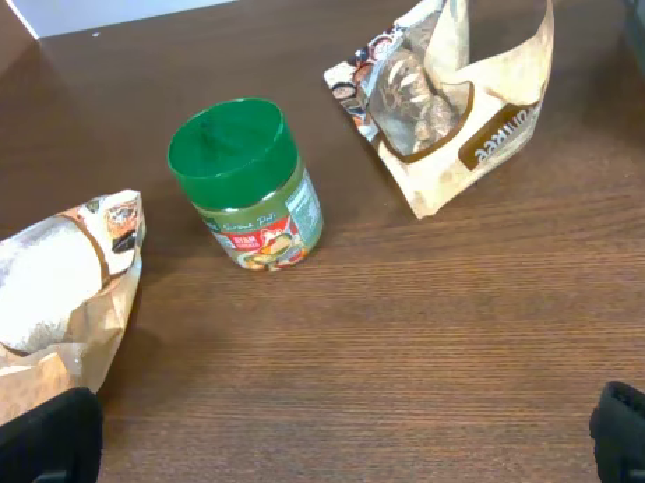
Please state how far the pale snack bag at (444, 112) has to travel left/right, up/down and forward/back, in directions relative to the camera, to get to the green-lidded jar at (233, 158).
a. left: 118 mm, down: 43 mm, back: 65 mm b. right: 118 mm, up: 43 mm, back: 65 mm c. left: 118 mm, up: 43 mm, back: 65 mm d. right: 118 mm, down: 43 mm, back: 65 mm

a

Is the width of the green-lidded jar greater than 30 mm?
a. Yes b. No

a

